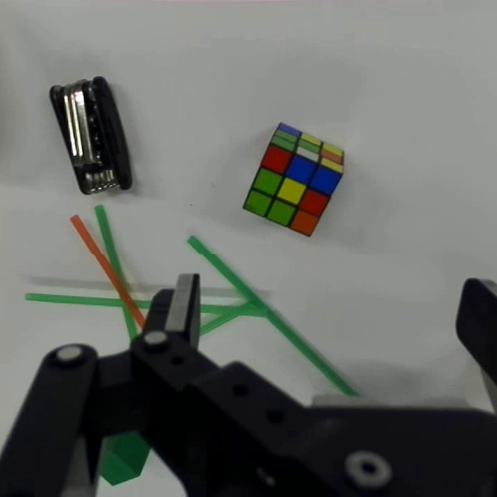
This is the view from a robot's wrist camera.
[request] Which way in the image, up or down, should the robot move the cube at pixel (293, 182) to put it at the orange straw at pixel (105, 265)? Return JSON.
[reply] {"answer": "down"}
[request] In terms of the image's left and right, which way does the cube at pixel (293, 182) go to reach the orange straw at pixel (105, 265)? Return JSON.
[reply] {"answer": "left"}
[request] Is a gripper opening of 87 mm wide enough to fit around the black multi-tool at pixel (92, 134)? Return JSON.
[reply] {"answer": true}
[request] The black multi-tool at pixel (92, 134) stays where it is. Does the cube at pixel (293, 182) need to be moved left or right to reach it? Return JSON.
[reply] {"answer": "left"}
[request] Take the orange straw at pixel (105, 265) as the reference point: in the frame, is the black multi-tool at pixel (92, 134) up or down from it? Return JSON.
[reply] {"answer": "up"}
